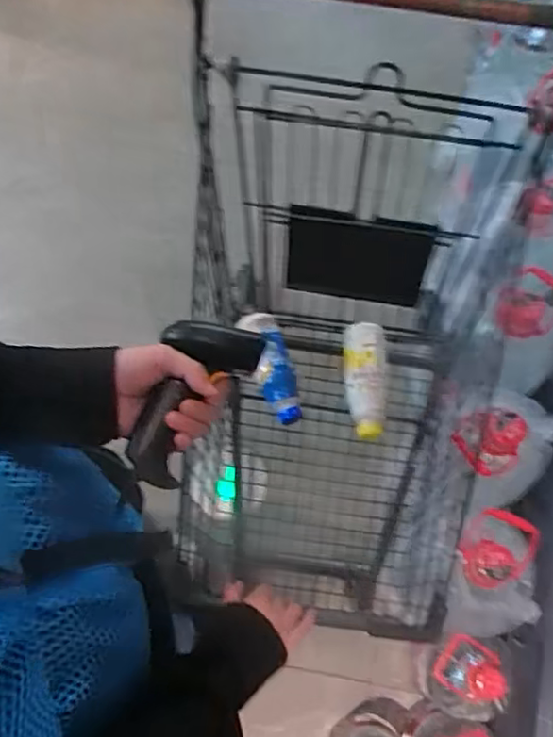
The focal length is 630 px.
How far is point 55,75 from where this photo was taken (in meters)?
2.006

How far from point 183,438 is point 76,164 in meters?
1.678

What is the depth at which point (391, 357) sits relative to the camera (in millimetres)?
1177

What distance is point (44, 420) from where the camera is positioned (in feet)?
1.773

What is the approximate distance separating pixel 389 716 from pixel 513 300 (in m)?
0.914

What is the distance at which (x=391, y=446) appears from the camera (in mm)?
1064

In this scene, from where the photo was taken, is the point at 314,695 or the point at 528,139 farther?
the point at 314,695

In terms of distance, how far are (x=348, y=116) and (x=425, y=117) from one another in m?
0.093

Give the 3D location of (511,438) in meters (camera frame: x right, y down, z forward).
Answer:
(0.406, 0.124, 1.044)

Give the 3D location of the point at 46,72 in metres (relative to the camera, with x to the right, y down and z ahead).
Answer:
(-0.664, -0.856, 2.006)

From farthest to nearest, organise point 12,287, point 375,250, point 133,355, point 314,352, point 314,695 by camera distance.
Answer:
point 12,287 → point 314,695 → point 314,352 → point 375,250 → point 133,355

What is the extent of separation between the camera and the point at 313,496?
1.029 m

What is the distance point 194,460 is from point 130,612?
298 millimetres

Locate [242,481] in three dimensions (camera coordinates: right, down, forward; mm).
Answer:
(-53, 193, 1043)

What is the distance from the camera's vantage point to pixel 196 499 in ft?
2.691

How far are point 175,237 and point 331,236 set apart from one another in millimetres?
1069

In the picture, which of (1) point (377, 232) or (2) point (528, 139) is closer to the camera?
(2) point (528, 139)

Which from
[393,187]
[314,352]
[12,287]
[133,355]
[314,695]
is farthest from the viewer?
[12,287]

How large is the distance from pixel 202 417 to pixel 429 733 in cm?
89.0

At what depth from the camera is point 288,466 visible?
105.5cm

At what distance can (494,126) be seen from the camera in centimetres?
78.4

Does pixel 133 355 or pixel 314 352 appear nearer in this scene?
pixel 133 355

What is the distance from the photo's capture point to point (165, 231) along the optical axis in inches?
76.83
